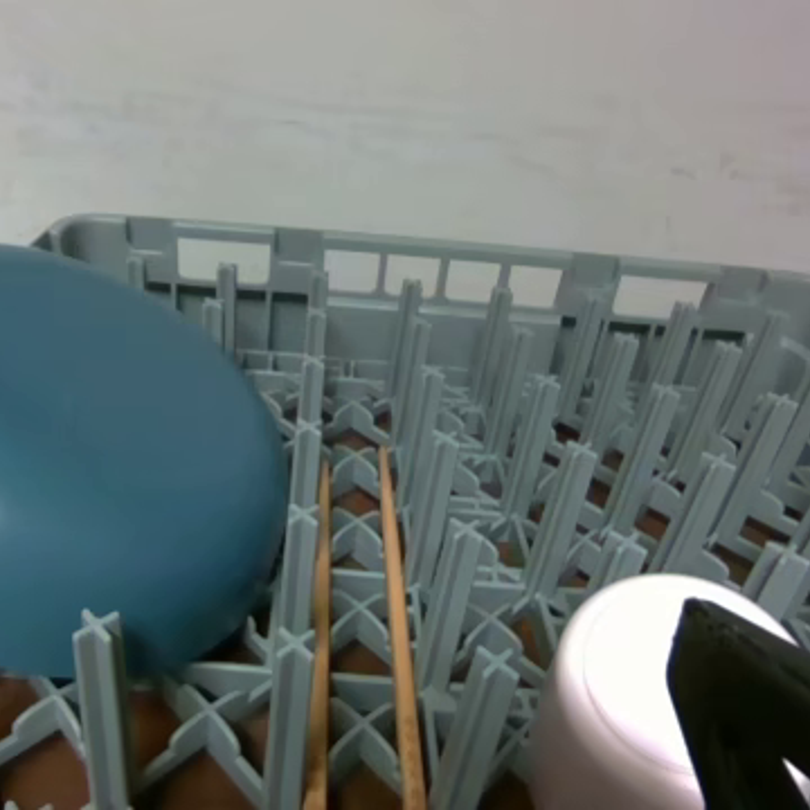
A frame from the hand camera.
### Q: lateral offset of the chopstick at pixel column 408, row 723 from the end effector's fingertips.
1.5 inches to the right.

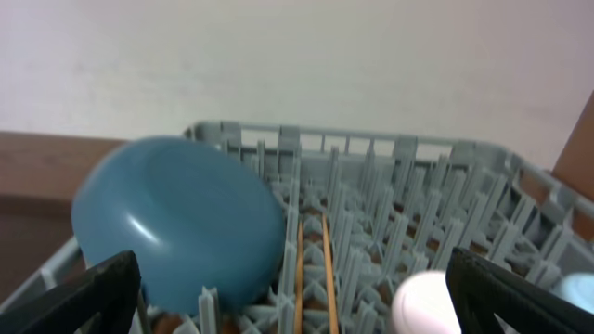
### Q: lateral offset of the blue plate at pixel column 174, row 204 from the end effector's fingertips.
3.8 inches to the left.

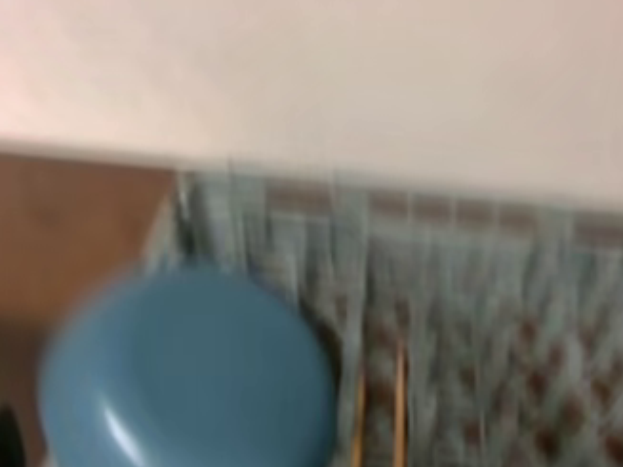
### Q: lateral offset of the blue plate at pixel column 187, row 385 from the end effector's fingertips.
3.7 inches to the left.

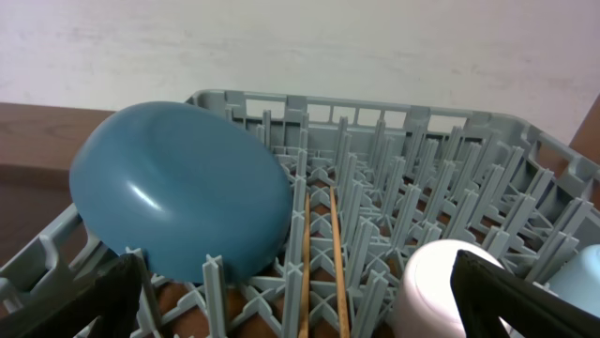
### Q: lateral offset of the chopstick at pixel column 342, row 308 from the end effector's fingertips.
1.5 inches to the right.

